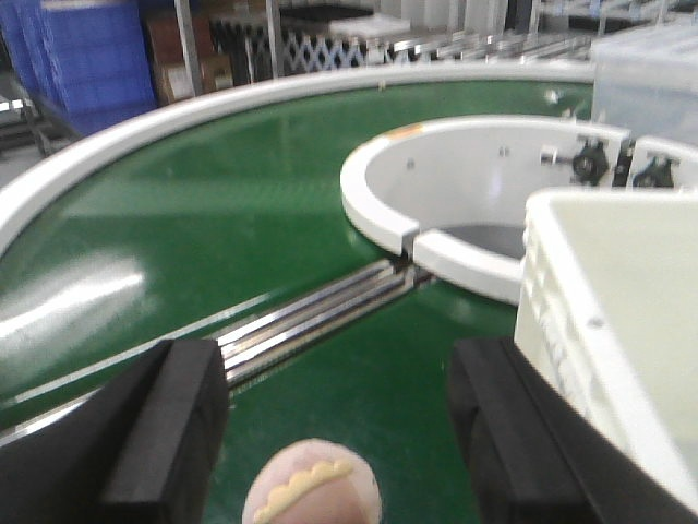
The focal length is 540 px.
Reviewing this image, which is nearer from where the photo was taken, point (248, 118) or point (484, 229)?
point (484, 229)

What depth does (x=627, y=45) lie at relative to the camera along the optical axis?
1.02m

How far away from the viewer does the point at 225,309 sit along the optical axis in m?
0.64

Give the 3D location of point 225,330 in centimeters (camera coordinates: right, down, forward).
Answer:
(-12.3, 10.2, 60.9)

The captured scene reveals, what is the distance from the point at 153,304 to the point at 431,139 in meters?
0.64

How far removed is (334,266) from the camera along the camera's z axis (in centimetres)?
70.7

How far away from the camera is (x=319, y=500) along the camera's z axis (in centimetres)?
34.0

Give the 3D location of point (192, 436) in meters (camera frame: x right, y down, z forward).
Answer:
(-0.026, 0.035, 0.098)

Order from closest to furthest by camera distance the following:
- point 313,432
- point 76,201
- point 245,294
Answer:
point 313,432
point 245,294
point 76,201

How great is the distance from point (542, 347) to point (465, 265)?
0.880 ft

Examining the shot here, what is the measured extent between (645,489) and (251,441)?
41.1cm

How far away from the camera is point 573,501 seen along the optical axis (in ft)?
0.28

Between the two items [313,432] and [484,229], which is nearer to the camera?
[313,432]

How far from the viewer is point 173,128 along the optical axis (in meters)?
1.23

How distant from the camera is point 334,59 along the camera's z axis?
245.1 cm

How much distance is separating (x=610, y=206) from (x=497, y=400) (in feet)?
0.96

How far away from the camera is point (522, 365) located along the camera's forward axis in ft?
0.44
